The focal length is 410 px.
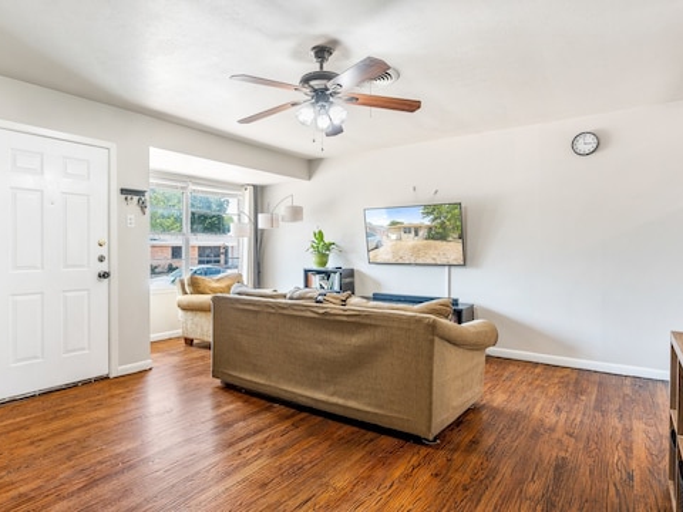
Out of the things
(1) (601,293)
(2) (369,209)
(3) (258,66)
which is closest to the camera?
(3) (258,66)

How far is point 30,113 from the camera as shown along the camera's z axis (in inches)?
126

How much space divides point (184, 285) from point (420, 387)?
3661 mm

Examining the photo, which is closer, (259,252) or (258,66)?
(258,66)

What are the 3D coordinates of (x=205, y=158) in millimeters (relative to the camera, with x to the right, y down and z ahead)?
(-1538, -1099, 4618)

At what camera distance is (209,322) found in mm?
4836

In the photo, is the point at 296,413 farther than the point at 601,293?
No

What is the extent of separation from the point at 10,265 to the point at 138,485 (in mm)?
2180

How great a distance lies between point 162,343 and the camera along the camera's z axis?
5.16m

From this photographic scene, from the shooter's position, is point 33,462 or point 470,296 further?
point 470,296

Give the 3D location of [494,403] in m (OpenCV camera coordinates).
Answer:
(1.18, 1.14, 3.27)

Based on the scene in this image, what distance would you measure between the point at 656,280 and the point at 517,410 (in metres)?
1.97

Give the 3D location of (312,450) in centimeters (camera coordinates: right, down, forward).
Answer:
(-18, 115, 245)

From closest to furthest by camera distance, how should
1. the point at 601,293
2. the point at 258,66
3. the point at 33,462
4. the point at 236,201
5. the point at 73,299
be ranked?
the point at 33,462 < the point at 258,66 < the point at 73,299 < the point at 601,293 < the point at 236,201

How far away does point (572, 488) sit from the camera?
83.2 inches

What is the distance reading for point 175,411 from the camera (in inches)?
117

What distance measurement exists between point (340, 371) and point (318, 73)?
1.94m

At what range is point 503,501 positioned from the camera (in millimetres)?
1994

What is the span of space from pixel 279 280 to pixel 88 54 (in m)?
4.23

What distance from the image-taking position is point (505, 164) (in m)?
4.60

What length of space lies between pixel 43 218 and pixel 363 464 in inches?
123

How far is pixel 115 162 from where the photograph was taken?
3.77m

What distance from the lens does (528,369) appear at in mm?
4220
